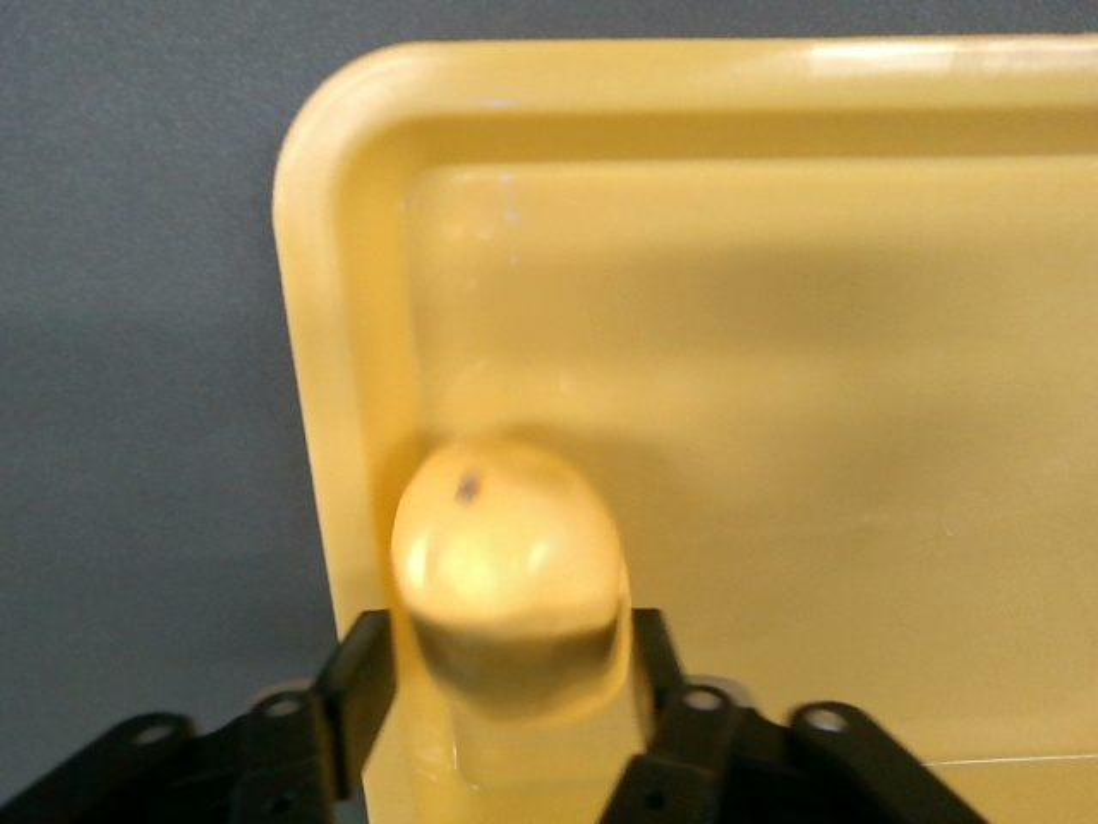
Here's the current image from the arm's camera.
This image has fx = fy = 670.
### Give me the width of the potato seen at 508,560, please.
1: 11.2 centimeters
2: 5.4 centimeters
2

